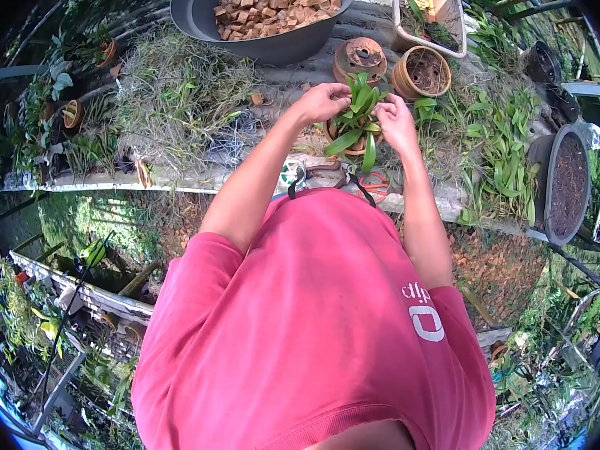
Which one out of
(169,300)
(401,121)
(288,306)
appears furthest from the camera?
(401,121)

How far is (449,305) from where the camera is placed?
0.887 feet

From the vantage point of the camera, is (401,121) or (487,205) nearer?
(401,121)

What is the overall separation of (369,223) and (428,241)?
12.2 cm

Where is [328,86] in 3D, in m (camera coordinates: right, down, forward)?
(0.053, -0.263, 0.380)

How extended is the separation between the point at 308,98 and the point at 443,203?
650 millimetres

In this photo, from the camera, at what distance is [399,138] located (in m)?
0.386

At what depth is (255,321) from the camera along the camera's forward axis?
19.4cm

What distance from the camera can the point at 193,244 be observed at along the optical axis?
0.290m

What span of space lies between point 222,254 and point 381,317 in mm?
205

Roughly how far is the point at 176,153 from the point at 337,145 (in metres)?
0.463

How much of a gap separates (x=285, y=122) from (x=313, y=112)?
0.054m

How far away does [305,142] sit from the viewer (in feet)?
2.265

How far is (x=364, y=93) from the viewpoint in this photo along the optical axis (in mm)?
421

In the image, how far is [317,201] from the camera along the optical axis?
0.393m

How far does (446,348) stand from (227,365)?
0.221 m

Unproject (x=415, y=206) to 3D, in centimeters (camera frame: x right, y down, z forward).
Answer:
(21.0, -3.4, 38.2)

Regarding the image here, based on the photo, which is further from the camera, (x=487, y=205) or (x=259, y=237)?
(x=487, y=205)

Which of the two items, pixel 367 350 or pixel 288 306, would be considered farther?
pixel 288 306

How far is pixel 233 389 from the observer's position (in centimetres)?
14.0

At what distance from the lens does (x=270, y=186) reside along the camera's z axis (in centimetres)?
36.5

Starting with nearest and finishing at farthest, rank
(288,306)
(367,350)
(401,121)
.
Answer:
(367,350), (288,306), (401,121)

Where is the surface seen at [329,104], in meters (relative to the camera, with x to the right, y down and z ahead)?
(0.053, -0.219, 0.375)
